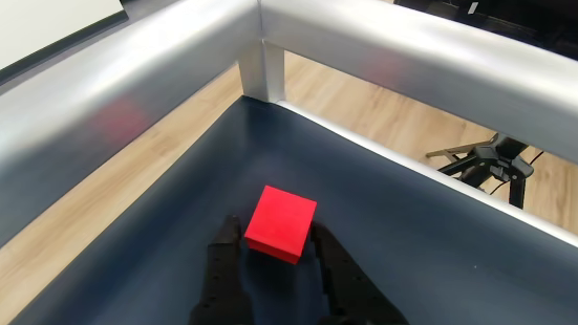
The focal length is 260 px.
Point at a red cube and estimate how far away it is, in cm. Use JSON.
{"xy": [277, 230], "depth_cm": 14.7}
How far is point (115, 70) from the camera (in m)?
0.12
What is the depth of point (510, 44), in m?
0.13
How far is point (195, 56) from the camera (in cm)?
14.8
